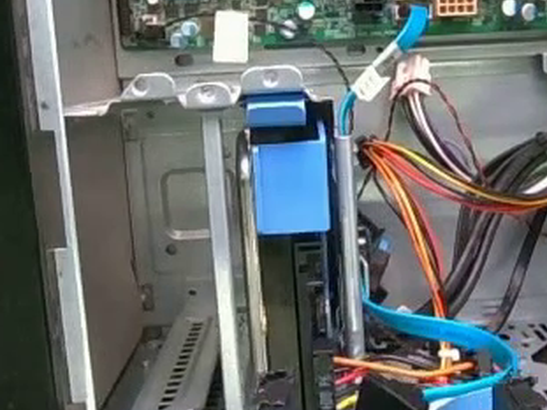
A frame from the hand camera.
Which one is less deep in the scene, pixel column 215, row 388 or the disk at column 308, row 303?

Comparing pixel column 215, row 388 and the disk at column 308, row 303, the smaller distance from the camera belongs to the disk at column 308, row 303.

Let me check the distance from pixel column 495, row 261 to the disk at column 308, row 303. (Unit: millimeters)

The Euclidean distance from pixel column 495, row 261 to the disk at column 308, row 303 measures 184 mm.

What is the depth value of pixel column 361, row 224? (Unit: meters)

The depth of pixel column 361, row 224 is 0.353 m.

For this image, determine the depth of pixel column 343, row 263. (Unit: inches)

The estimated depth of pixel column 343, row 263 from the camera is 8.5 in.

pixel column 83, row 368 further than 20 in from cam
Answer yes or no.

No.

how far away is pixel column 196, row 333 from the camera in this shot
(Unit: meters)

In camera coordinates, pixel column 196, row 333 has a depth of 0.341 m.

